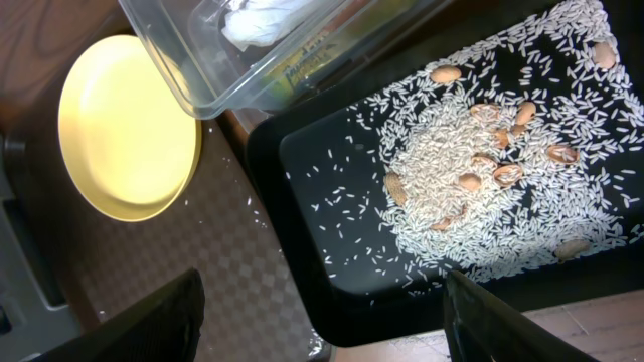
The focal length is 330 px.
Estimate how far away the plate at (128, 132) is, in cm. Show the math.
Physical size ≈ 17.8 cm
Edges: (73, 66), (171, 201)
Apparent size = sqrt((171 - 73)^2 + (201 - 66)^2) = 167 px
Depth = focal length * physical size / apparent size = 330 * 17.8 / 167 = 35.2 cm
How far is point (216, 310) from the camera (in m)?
0.334
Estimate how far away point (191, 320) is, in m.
0.087
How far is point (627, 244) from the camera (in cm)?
21.5
